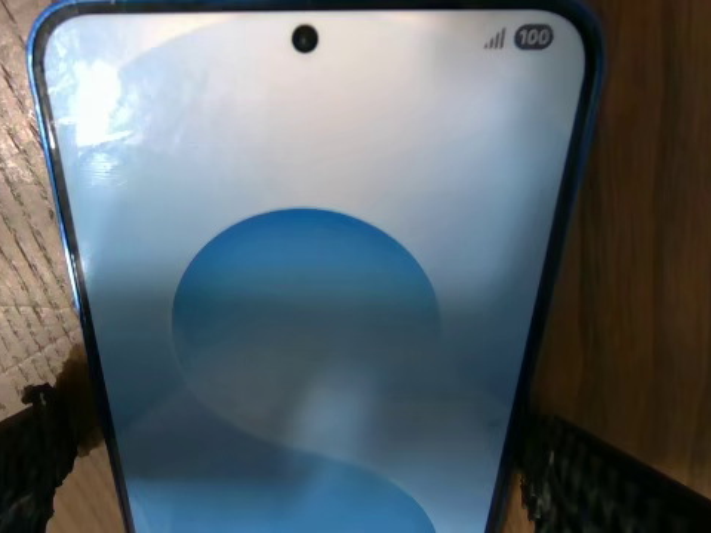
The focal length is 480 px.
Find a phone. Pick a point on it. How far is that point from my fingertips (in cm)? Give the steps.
Where the fingertips would meet: pixel (291, 437), depth ≈ 9.5 cm
Phone: pixel (314, 150), depth ≈ 6.8 cm
Forward = object depth - fingertip depth = 6.8 - 9.5 = -2.7 cm
Right of the fingertips ≈ 0.4 cm
Down from the fingertips ≈ -5.0 cm
Total distance = √(forward² + right² + down²) = √((-2.7)² + 0.4² + (-5.0)²) = 5.7 cm
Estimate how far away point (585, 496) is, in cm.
7.7
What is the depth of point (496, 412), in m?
0.08
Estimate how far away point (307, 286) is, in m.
0.08
